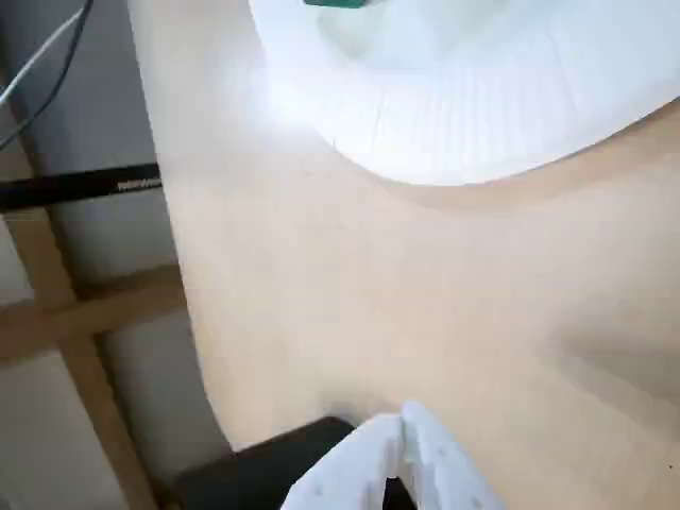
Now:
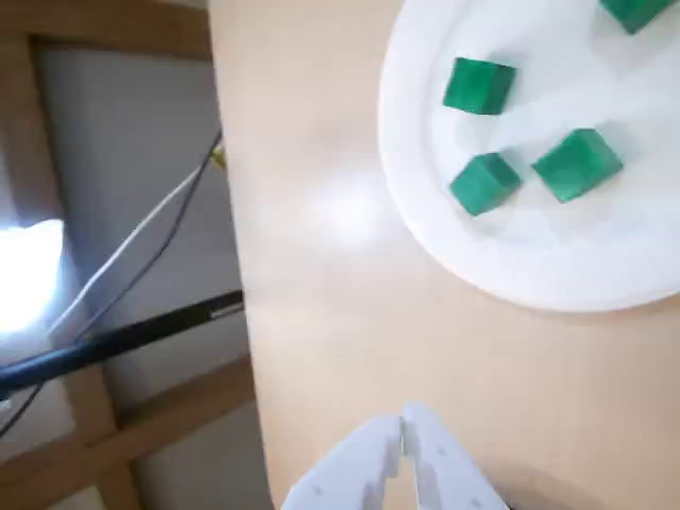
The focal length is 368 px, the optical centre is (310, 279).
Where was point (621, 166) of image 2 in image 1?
out of view
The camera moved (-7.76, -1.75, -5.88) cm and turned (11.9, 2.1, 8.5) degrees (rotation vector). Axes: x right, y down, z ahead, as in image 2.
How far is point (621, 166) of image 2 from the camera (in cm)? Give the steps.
Same point in image 1: out of view, so can't triangulate
Depth by eye ≈ 13.3 cm
